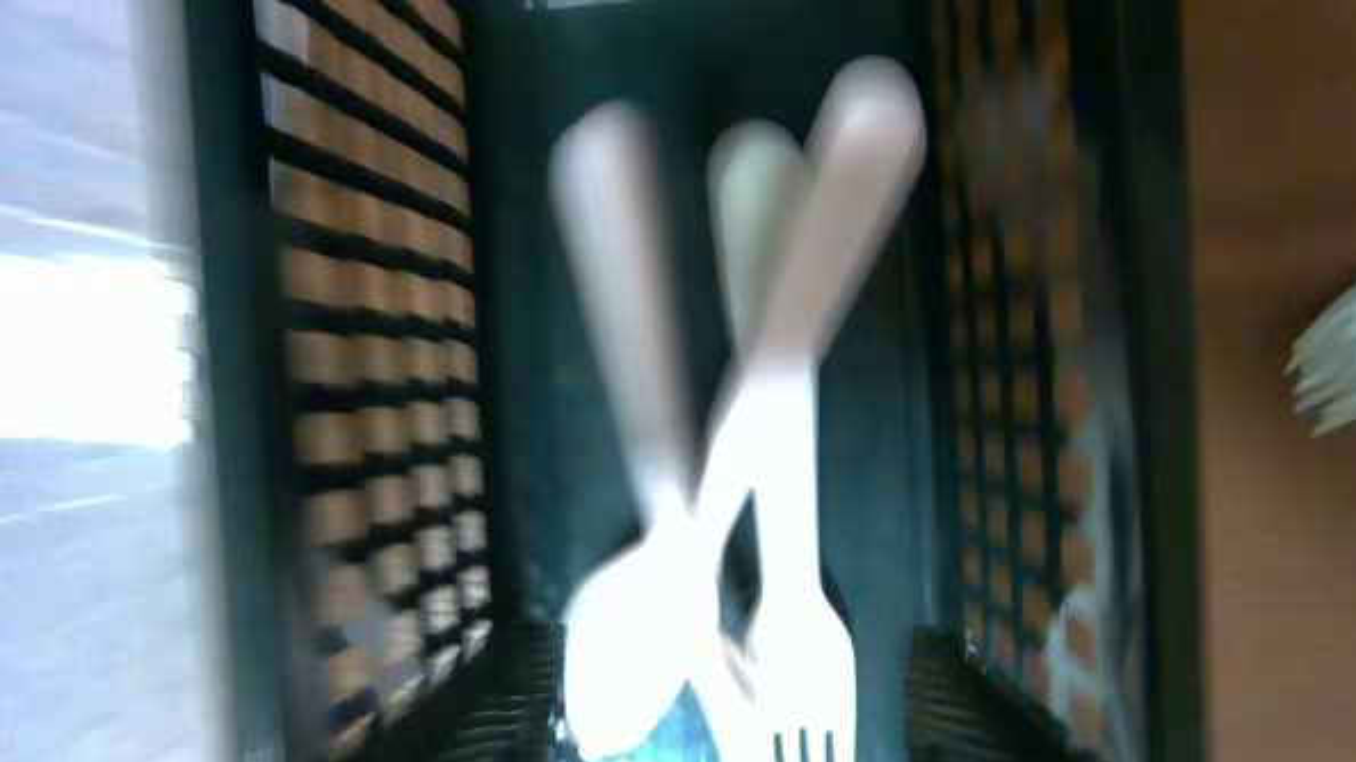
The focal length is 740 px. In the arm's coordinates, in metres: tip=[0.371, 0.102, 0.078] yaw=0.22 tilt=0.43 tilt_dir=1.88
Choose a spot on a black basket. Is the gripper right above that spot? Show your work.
Black basket: at (423, 489)
Where the gripper would land: (738, 555)
Offset right in the picture ≈ -0.060 m
Offset up in the picture ≈ 0.019 m
Picture right, in the arm's axes = (cos(yaw), sin(yaw)) = (cos(0.22), sin(0.22)) = (0.976, 0.218)
Picture up, in the arm's axes = (-sin(yaw), cos(yaw)) = (-0.218, 0.976)
Move = offset right × picture right + offset up × picture up = -0.060 × (0.976, 0.218) + 0.019 × (-0.218, 0.976) = (-0.063, 0.005) m
Target = tip + move = (0.371, 0.102) + (-0.063, 0.005) = (0.308, 0.107) m
Distance to move = √((-0.063)² + 0.005²) = 0.063 m
Lined up (within 0.02 m)? 0.063 ≥ 0.02, so no
